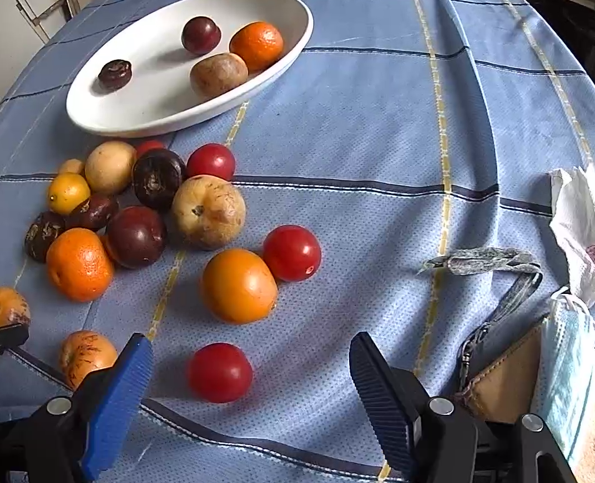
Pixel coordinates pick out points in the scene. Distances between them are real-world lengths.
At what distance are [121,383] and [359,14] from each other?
0.40 meters

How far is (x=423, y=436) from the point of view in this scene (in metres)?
0.07

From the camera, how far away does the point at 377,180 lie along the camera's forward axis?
0.688ft

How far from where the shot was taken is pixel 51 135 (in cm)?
30.7

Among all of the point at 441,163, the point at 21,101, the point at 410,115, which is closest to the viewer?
the point at 441,163

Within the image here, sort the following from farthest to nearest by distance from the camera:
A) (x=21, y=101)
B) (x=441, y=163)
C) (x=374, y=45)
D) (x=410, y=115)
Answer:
1. (x=21, y=101)
2. (x=374, y=45)
3. (x=410, y=115)
4. (x=441, y=163)

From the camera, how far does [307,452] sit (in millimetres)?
140

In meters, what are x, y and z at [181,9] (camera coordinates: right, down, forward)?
(-0.133, -0.292, 0.336)

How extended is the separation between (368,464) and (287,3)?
38.7cm

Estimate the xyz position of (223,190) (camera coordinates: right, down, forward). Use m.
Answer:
(-0.040, -0.029, 0.185)

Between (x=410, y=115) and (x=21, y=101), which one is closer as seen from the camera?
(x=410, y=115)

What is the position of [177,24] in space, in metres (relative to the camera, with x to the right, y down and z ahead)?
(-0.138, -0.270, 0.339)

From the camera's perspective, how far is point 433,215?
187mm

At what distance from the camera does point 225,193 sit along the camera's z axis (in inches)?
7.27

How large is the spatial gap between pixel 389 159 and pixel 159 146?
0.16 metres

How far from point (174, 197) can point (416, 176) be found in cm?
15.2

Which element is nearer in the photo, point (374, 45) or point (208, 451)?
point (208, 451)

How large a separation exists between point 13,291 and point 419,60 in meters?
0.39

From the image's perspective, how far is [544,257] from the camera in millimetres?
171

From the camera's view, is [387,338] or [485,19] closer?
[387,338]

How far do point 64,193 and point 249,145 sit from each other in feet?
0.48

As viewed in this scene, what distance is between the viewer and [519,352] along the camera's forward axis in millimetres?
135

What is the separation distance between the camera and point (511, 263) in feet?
0.55
